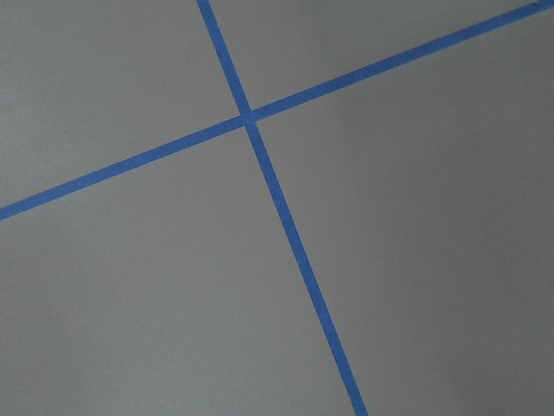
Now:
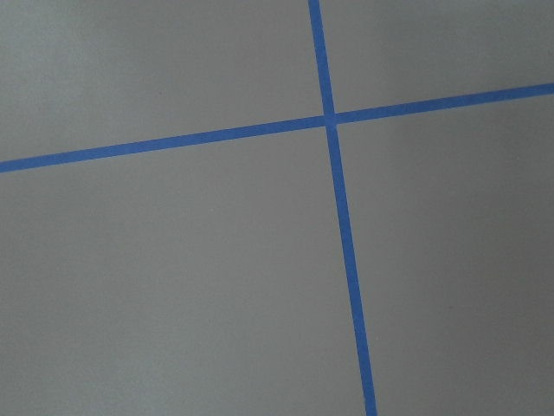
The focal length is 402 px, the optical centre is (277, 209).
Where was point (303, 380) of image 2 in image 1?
[282, 393]
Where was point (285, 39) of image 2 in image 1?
[181, 45]
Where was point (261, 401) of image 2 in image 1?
out of view
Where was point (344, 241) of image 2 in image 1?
[292, 240]
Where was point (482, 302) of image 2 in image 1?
[446, 269]
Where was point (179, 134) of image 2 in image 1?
[95, 169]
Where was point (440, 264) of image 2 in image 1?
[394, 241]
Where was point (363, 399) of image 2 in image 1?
[348, 397]
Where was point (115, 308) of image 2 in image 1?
[72, 364]
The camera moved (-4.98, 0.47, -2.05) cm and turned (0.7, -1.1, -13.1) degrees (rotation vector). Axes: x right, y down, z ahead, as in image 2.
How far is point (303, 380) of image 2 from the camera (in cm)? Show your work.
Match in image 1: (282, 393)
Lens distortion: small
With the camera's turn undone = (282, 393) rotated by (-0.7, 1.1, 13.1) degrees = (247, 396)
Disparity in x = 247 - 303 = -56 px
Pixels from centre = 247 - 277 = -30 px
Depth = (focal length * move right - pixels from centre * move ahead) / disparity = (402 * (-4.98) - (-30) * (-2.05)) / (-56) = (-2001.96 - 61.5) / (-56) = -2063.46 / (-56) = 36.8 cm
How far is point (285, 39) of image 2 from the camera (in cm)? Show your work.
Match in image 1: (181, 45)
Lens distortion: small
With the camera's turn undone = (181, 45) rotated by (-0.7, 1.1, 13.1) degrees = (228, 35)
Disparity in x = 228 - 285 = -57 px
Pixels from centre = 228 - 277 = -49 px
Depth = (focal length * move right - pixels from centre * move ahead) / disparity = (402 * (-4.98) - (-49) * (-2.05)) / (-57) = (-2001.96 - 100.45) / (-57) = -2102.41 / (-57) = 36.9 cm
